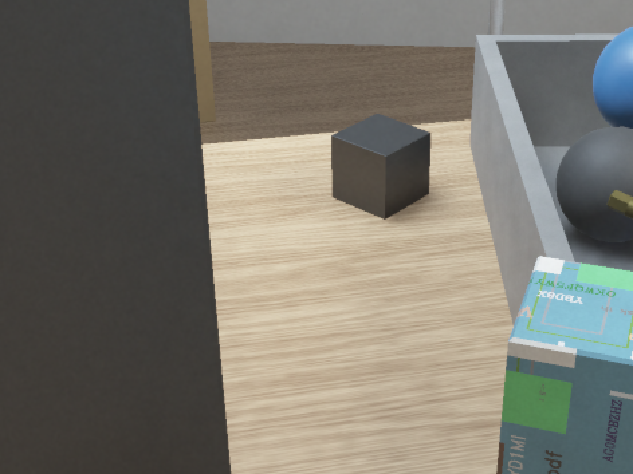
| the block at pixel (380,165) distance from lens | 0.58 m |
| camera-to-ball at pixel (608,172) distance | 0.52 m |
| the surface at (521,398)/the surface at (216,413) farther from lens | The surface at (216,413) |
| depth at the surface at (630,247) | 0.55 m |
